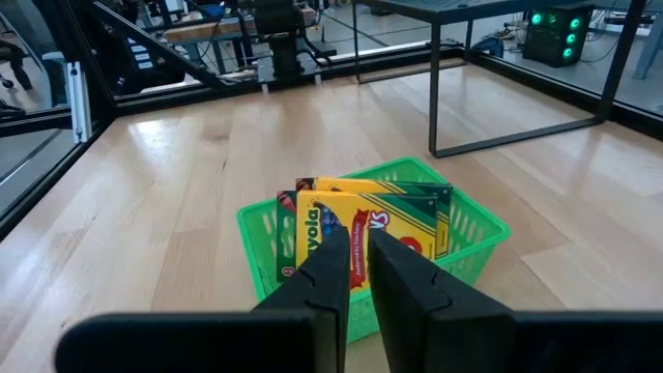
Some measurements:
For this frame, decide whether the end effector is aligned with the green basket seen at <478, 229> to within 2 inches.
No.
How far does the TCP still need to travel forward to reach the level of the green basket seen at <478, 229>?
99 millimeters ahead.
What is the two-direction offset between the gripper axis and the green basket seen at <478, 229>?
Move 85 millimeters right and 48 millimeters down.
